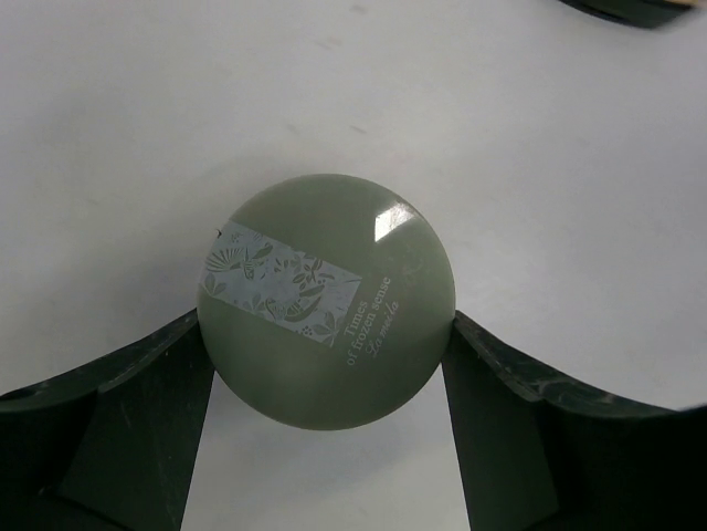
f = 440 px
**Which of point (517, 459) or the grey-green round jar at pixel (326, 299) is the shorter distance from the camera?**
Point (517, 459)

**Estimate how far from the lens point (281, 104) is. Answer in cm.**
16.5 cm

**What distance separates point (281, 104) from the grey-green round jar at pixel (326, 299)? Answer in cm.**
8.7 cm

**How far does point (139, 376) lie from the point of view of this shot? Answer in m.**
0.090 m

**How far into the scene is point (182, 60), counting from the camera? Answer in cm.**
15.9 cm

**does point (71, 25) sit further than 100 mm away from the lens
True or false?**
True

